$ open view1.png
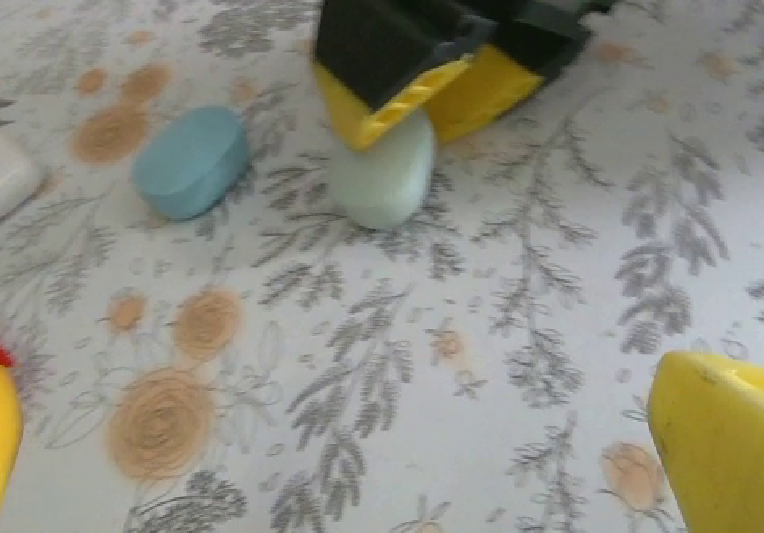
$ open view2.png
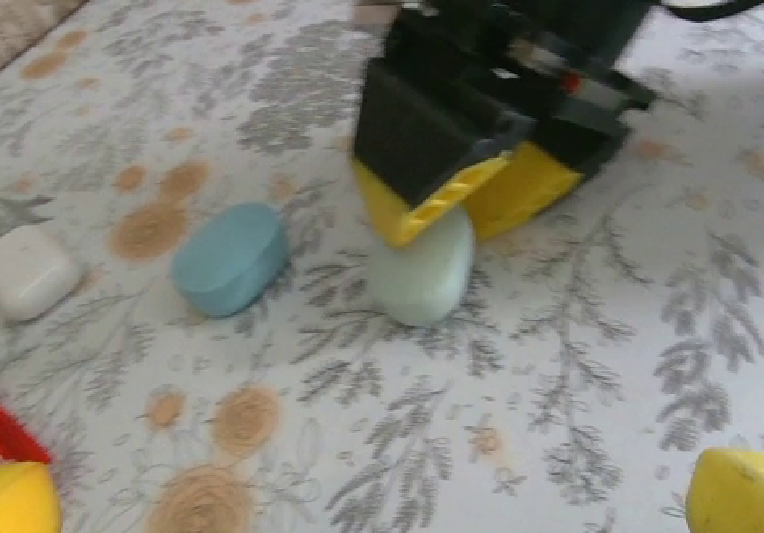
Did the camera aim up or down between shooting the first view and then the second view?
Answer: Up
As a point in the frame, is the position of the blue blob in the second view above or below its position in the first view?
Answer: Below
